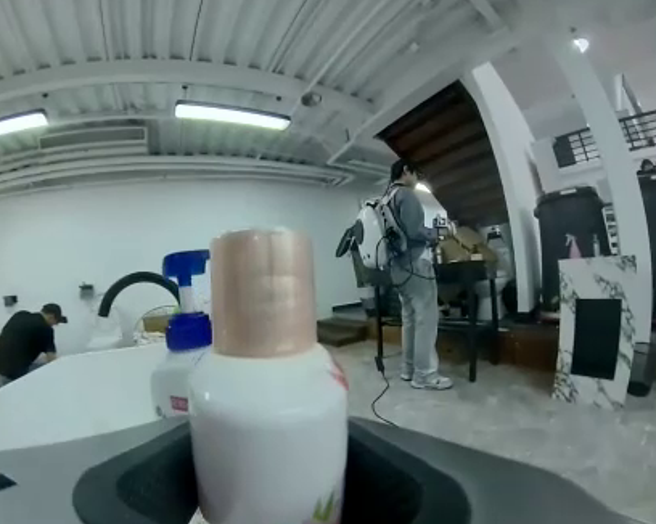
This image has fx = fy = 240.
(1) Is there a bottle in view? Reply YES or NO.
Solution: YES
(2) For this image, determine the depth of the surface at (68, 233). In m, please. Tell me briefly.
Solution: From the lens, the surface at (68, 233) is about 1.86 metres away.
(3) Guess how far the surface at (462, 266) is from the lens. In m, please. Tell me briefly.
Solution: The surface at (462, 266) appears at a camera distance of 1.68 metres.
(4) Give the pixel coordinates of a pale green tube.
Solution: I can't answer that: there isn't a pale green tube in the photo.
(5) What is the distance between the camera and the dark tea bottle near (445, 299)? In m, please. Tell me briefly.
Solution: This image doesn't seem to have a dark tea bottle in it.
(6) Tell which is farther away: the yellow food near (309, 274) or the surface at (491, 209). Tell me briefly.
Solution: I can't spot any yellow food.
